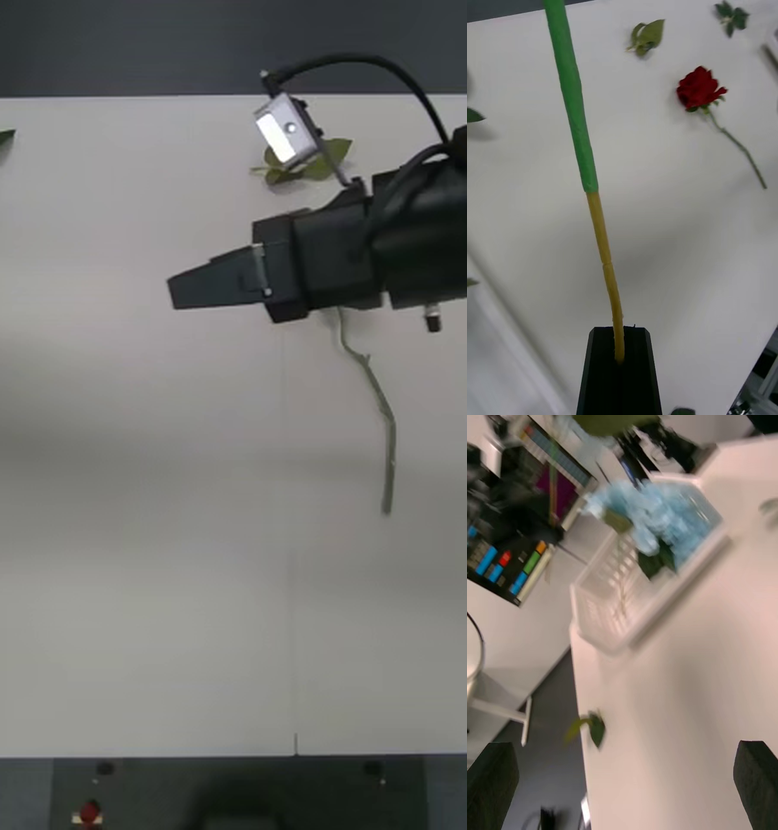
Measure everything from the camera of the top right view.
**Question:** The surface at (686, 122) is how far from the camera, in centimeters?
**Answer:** Approximately 51.5 centimeters

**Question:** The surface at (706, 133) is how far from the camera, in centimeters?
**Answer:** Approximately 53.2 centimeters

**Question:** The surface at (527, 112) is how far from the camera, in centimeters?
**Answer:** Approximately 38.3 centimeters

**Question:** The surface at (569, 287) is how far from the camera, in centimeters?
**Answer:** Approximately 35.0 centimeters

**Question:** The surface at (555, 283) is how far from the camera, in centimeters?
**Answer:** Approximately 34.4 centimeters

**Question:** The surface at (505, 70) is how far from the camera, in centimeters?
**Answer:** Approximately 38.5 centimeters

